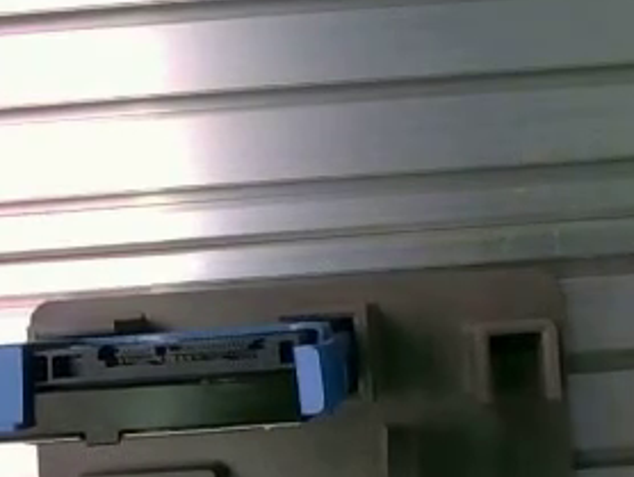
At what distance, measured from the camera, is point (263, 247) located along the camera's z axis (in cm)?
38.0

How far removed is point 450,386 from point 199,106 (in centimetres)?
15.7

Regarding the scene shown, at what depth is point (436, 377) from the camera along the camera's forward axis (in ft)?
1.20

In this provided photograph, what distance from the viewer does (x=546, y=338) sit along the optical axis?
32.5cm

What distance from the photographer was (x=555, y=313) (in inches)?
14.31

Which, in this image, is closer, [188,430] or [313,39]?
[188,430]

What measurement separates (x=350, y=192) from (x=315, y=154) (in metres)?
0.02

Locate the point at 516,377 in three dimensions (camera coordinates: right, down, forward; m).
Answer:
(0.079, 0.055, 0.349)

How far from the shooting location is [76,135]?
15.37 inches

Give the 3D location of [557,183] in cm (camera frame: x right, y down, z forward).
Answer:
(10.1, -2.3, 37.1)

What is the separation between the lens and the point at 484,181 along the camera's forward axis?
374 mm

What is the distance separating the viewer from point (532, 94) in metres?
0.37

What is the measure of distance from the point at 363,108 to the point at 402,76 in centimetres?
2.1

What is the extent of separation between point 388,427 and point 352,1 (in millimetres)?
178

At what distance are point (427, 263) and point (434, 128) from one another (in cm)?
5.6

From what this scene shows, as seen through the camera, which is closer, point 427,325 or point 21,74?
point 427,325

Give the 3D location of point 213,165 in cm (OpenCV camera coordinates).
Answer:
(-4.3, -3.0, 38.4)

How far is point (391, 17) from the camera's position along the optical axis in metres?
0.38

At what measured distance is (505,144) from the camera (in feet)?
1.23

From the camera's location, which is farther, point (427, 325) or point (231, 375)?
point (427, 325)

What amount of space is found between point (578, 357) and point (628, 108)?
10.6 centimetres

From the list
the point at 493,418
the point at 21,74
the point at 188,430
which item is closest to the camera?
the point at 188,430

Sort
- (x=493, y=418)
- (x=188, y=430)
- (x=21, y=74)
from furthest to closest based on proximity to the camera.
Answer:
(x=21, y=74)
(x=493, y=418)
(x=188, y=430)
